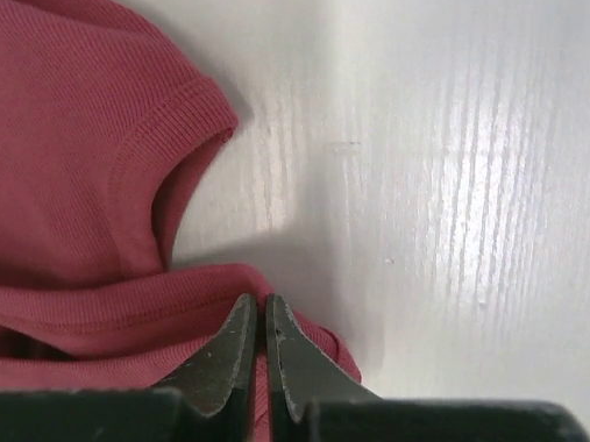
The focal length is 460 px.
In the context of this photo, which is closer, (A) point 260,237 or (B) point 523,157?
(B) point 523,157

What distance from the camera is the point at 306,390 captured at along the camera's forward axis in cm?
7.6

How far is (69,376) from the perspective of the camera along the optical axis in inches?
7.07

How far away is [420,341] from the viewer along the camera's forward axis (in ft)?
0.591

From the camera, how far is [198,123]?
151mm

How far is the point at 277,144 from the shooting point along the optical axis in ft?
0.557

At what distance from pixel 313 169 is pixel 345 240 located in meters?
0.029

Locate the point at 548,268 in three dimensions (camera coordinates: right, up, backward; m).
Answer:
(0.091, -0.017, -0.166)

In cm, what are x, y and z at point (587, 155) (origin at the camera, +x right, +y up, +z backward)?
(9.7, 2.2, -15.5)

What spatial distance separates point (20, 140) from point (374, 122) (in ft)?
0.429

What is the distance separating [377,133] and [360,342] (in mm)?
83

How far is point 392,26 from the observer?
0.508 feet

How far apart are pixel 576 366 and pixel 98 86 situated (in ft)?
0.661

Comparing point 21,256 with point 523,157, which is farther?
point 21,256

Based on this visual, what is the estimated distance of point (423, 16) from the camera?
15.3cm

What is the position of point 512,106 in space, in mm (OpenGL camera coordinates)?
(72, 38, -155)

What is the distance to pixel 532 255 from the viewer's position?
166 millimetres

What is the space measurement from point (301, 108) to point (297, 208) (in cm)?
3.7

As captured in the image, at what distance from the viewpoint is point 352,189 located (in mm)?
170

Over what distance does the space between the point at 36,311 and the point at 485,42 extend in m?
0.191
